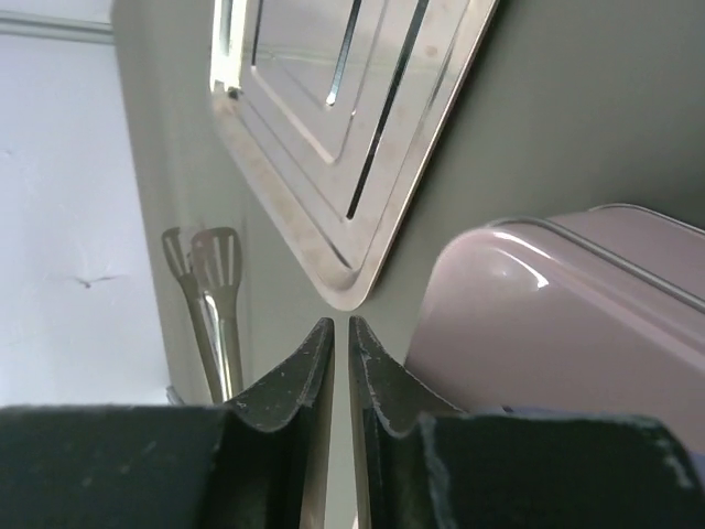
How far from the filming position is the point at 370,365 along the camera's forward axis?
100 millimetres

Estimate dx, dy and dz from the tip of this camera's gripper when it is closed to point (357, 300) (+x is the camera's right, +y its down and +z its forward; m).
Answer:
(0.006, -0.003, 0.079)

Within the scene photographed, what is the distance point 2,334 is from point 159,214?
1.350ft

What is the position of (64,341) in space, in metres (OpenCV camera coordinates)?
(-0.565, 0.143, 0.838)

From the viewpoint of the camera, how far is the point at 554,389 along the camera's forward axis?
0.076m

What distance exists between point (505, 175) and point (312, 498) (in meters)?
0.119

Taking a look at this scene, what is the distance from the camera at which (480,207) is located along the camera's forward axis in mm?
161

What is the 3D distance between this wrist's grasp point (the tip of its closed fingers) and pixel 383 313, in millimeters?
76

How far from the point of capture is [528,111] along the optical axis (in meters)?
0.138

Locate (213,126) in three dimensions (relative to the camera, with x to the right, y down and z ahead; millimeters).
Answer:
(-127, -129, 391)

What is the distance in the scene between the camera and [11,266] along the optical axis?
78.0cm

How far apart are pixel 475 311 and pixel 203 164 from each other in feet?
1.336

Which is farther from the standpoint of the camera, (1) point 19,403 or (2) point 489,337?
(1) point 19,403

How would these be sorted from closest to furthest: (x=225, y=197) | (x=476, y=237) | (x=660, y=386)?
1. (x=660, y=386)
2. (x=476, y=237)
3. (x=225, y=197)

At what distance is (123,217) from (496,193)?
2.899 ft

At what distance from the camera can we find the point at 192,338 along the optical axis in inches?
24.98

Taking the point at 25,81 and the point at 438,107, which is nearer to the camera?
the point at 438,107

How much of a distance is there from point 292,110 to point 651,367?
0.811 ft

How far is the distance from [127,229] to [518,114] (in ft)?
2.934

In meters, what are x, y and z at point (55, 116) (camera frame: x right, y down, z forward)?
(-0.550, -0.282, 0.790)

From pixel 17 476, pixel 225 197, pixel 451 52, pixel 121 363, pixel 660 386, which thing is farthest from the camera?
pixel 121 363

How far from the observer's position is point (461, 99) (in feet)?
0.523

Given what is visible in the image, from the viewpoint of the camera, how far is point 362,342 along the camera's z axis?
0.387ft

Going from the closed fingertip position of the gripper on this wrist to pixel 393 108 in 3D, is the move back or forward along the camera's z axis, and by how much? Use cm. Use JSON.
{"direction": "forward", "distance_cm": 4.1}

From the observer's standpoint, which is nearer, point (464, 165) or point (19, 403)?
point (464, 165)

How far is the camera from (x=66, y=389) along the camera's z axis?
849mm

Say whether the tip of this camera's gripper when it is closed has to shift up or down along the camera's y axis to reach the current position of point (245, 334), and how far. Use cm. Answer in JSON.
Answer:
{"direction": "down", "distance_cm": 4.4}
